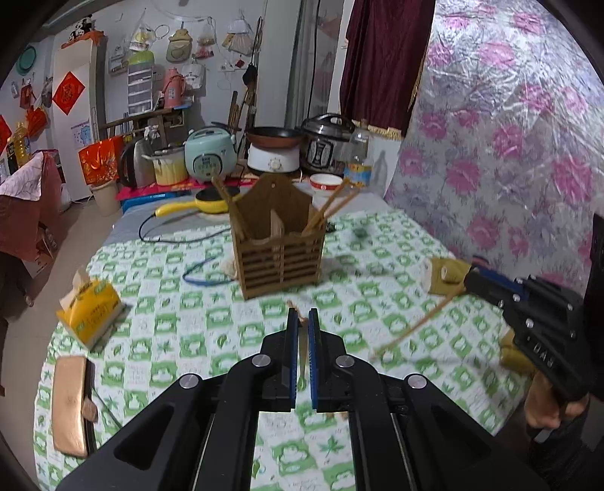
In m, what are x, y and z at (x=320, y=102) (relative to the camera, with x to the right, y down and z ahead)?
(0.185, -1.647, 2.064)

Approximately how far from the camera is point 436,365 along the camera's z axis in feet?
0.97

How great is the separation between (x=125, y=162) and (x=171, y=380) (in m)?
0.93

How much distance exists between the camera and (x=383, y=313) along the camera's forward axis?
38.4 centimetres

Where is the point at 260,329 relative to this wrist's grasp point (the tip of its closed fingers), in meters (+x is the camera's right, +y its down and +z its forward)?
(-0.066, 0.076, 0.215)

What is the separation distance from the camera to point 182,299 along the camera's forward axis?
370 mm

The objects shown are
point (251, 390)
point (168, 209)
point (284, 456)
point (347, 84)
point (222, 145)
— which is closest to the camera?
point (251, 390)

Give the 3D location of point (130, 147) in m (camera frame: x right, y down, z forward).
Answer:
(-0.731, -0.467, 0.697)

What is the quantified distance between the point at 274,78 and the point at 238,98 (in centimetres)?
42.4

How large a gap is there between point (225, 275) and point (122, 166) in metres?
0.79

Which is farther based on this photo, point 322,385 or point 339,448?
point 339,448

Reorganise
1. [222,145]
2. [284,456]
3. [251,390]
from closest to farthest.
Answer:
[251,390] < [284,456] < [222,145]

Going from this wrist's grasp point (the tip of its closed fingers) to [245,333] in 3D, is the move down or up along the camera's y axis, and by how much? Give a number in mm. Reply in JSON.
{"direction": "down", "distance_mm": 81}

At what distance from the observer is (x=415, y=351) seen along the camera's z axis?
12.53 inches

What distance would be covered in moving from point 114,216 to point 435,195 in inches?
82.04

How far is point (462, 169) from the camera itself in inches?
21.13

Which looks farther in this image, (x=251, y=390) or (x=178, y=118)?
(x=178, y=118)

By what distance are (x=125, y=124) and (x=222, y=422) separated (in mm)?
2427

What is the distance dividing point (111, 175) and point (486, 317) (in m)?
2.28

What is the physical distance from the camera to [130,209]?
27.83 inches

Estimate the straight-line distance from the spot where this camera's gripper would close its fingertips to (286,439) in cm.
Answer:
19.5

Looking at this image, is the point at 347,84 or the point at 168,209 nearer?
the point at 168,209

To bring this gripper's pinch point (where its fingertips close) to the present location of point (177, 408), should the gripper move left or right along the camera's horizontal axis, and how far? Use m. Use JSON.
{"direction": "left", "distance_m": 0.039}

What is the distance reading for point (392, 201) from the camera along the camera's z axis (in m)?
0.87

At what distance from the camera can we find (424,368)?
0.29m

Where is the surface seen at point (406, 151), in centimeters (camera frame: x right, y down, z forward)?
(37.1, -38.3, 71.6)

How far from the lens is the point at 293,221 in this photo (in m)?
0.41
